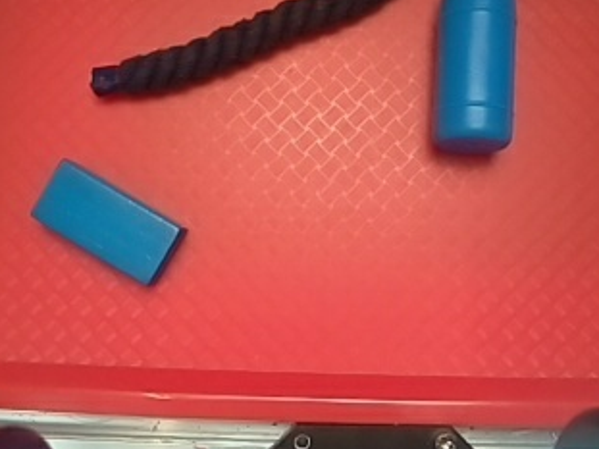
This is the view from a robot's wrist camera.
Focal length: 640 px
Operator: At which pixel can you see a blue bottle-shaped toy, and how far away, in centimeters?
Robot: <474, 27>, 27.6 cm
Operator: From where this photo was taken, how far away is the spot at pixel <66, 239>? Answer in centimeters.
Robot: 28.8 cm from the camera.
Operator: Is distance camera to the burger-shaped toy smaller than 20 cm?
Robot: No burger-shaped toy in view, so I can't say.
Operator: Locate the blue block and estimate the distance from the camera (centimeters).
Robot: <106, 222>, 28.1 cm
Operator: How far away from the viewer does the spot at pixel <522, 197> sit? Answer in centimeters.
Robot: Roughly 29.2 cm.
